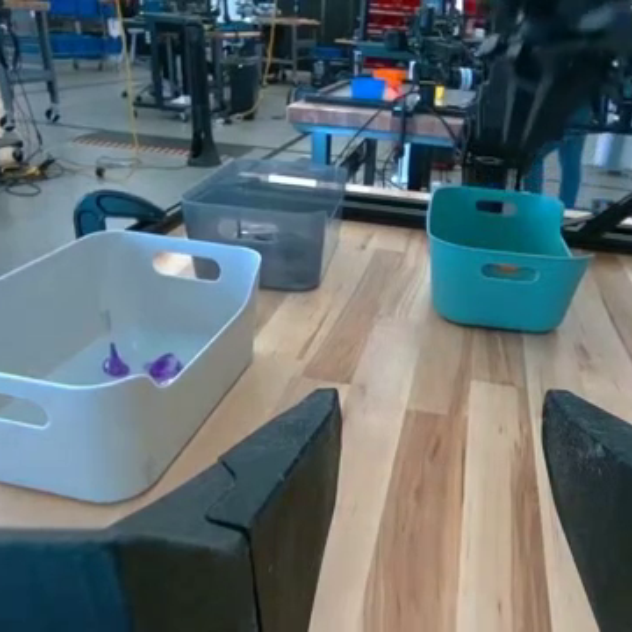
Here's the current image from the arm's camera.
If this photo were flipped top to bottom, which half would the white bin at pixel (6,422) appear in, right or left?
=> left
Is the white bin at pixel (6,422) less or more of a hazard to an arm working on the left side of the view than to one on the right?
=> more
